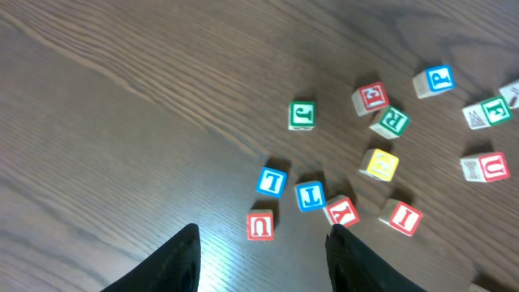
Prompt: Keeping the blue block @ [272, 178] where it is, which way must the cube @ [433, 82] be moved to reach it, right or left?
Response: Left.

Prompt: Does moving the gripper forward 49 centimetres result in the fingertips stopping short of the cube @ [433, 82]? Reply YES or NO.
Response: NO.

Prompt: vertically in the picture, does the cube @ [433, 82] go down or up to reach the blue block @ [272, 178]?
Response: Down.

